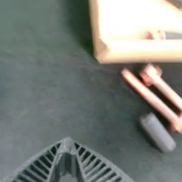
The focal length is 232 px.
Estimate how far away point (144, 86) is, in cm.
21.5
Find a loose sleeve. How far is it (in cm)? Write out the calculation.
Pixel: (157, 131)
Endpoints: (143, 115), (170, 151)
Size in the image = sqrt((170 - 143)^2 + (151 - 115)^2) = 45 px
Real size ≈ 4.1 cm
Distance = focal length * real size / size in the image = 232 * 4.1 / 45 = 21.1 cm
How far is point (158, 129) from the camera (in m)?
0.204
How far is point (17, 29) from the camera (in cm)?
19.6
